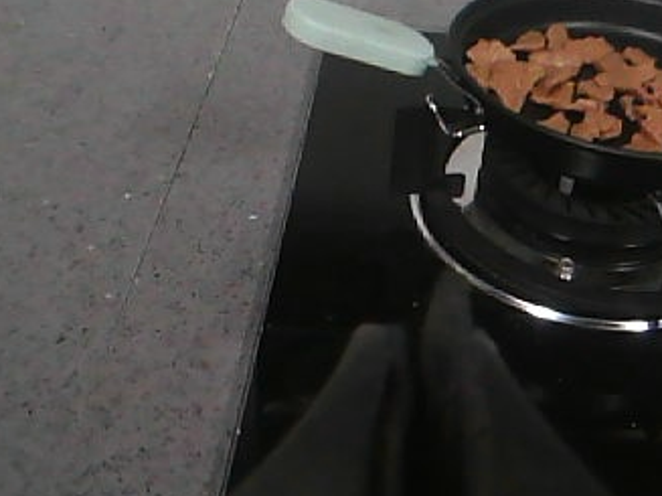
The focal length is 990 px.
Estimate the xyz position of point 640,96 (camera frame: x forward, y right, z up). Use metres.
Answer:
(0.441, 0.142, 0.069)

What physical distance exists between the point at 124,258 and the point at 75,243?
0.025 metres

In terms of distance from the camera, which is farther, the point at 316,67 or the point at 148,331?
the point at 316,67

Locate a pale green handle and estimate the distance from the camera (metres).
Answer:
(359, 35), 0.389 metres

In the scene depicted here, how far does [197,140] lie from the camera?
1.747ft

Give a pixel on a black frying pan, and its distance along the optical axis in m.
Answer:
(632, 81), 0.449 m

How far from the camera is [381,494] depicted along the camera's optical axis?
88 mm

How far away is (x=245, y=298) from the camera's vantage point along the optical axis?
17.48 inches

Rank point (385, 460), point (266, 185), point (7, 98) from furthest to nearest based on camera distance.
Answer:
1. point (7, 98)
2. point (266, 185)
3. point (385, 460)

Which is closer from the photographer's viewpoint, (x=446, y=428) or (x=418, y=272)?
(x=446, y=428)

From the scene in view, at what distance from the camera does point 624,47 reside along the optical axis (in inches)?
19.32

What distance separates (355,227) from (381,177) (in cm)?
4.2

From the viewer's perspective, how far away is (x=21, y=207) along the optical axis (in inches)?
19.24

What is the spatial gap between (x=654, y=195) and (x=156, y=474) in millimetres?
226

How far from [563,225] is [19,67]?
0.330 m

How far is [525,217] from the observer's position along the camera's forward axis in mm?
443

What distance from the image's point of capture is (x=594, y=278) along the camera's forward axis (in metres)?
0.433

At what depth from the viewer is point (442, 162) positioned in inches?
18.37

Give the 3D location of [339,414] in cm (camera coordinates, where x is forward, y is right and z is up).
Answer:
(10.2, 0.1, -1.7)
